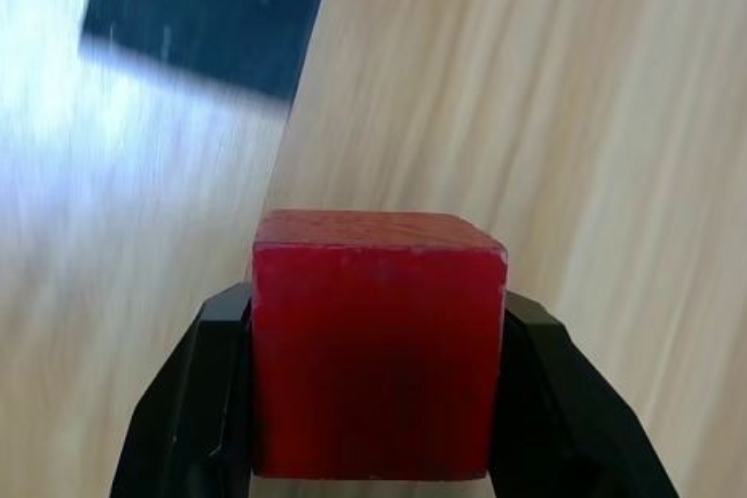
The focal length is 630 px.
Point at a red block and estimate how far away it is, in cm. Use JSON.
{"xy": [376, 315], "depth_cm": 10.4}
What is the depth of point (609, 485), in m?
0.081
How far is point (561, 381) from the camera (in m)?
0.097
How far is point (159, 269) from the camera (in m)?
0.148
